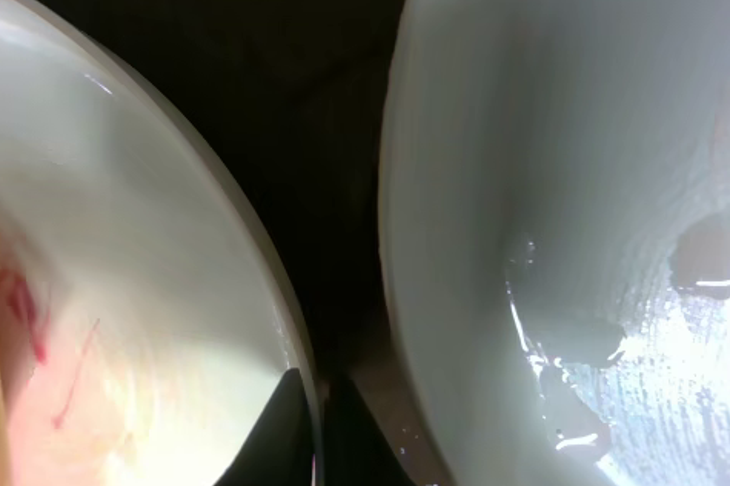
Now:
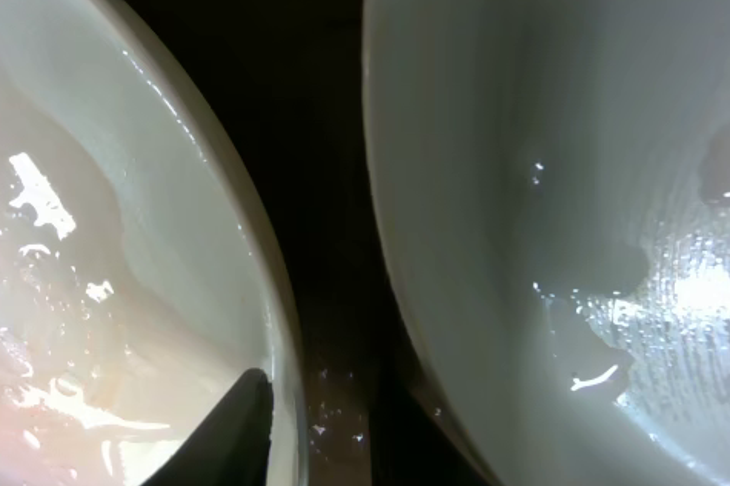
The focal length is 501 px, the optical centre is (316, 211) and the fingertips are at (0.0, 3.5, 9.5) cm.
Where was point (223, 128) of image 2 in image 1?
[241, 189]
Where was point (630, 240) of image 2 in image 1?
[611, 318]
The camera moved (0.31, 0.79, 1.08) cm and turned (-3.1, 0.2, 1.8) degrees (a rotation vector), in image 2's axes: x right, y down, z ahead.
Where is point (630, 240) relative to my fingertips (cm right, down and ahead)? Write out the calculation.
Match in image 1: (611, 318)
Lens distortion: small
Corrected for the turn = (611, 318) rotated by (3.1, -0.2, -1.8) degrees = (609, 281)
Disparity in y = 281 − 240 = 41 px
Pixels from centre = 281 − 211 = 70 px
Depth = (focal length × move down − pixels from centre × move ahead) / disparity = (501 × 0.79 − 70 × 1.08) / 41 = (395.79 − 75.6) / 41 = 320.19 / 41 = 7.8 cm
Right of the camera = (x − centre x) × depth / focal length = (630 − 316) × 7.8 / 501 = 4.9 cm
Down from the camera = (y − centre y) × depth / focal length = (240 − 211) × 7.8 / 501 = 0.5 cm
Offset = (right, down, depth) − fingertips = (4.9, 0.5, 7.8) − (0.0, 3.5, 9.5) = (4.9, -3.0, -1.7) cm
Between the fingers? no
